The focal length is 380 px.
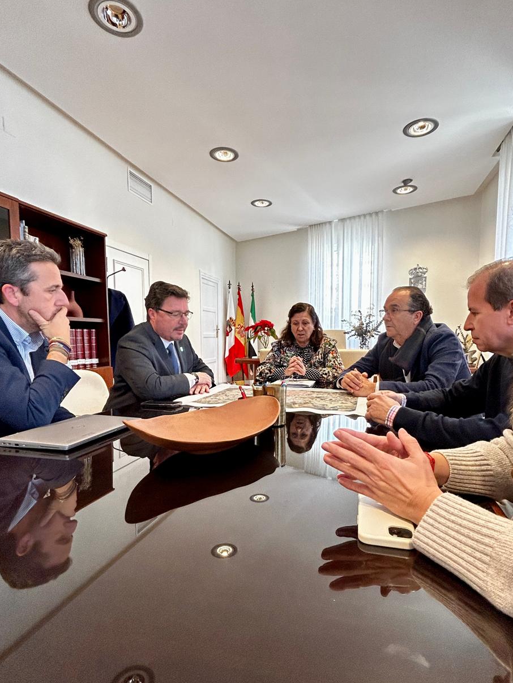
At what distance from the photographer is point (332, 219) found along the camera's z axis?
19.1 ft

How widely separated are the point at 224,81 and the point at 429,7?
130 centimetres

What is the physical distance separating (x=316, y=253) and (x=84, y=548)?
19.7 ft

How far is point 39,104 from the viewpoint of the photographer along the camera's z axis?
9.46 ft

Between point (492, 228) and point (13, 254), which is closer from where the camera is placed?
point (13, 254)

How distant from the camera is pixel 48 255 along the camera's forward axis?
1.46 metres

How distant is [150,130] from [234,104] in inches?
31.3

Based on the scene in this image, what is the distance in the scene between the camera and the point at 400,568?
395 millimetres

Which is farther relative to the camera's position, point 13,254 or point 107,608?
point 13,254

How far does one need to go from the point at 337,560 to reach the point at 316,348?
269 centimetres

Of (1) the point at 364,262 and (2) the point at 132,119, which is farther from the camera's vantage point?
(1) the point at 364,262

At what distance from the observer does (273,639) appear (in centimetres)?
29

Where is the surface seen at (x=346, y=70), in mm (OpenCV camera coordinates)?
(603, -1787, 2636)

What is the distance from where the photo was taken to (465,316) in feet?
17.0

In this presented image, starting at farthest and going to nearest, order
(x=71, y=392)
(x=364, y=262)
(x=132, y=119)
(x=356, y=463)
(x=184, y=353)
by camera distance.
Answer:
(x=364, y=262), (x=132, y=119), (x=184, y=353), (x=71, y=392), (x=356, y=463)

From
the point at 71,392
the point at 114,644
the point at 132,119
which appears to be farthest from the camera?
the point at 132,119

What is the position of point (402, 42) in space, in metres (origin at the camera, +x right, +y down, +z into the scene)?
(0.88, -1.78, 2.37)

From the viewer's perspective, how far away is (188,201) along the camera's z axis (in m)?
5.02

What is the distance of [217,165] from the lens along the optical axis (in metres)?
4.07

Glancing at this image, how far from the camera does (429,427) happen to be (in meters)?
1.09

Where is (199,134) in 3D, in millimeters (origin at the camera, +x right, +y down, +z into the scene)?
(-490, -1773, 3427)

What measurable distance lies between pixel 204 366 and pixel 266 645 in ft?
8.40

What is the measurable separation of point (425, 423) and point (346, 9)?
2.28m
